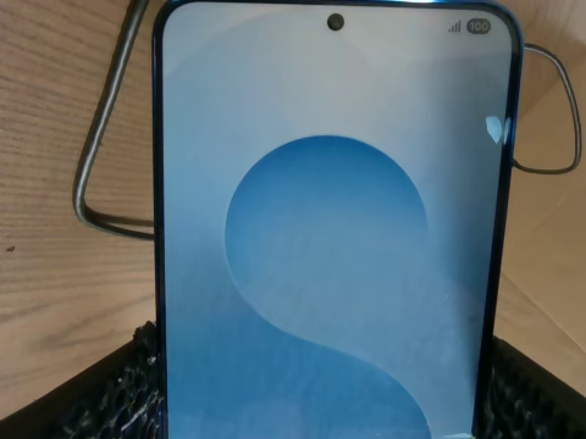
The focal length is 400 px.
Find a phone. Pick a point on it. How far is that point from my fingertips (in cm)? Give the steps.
Where the fingertips would meet: pixel (320, 360), depth ≈ 9.5 cm
Phone: pixel (336, 105), depth ≈ 8.1 cm
Ahead = object depth − fingertip depth = 8.1 − 9.5 = -1.4 cm
Right of the fingertips ≈ 0.3 cm
Down from the fingertips ≈ -5.7 cm
Distance = √(ahead² + right² + down²) = √((-1.4)² + 0.3² + (-5.7)²) = 5.9 cm
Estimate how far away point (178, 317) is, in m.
0.088
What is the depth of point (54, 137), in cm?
15.3
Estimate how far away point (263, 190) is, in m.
0.084
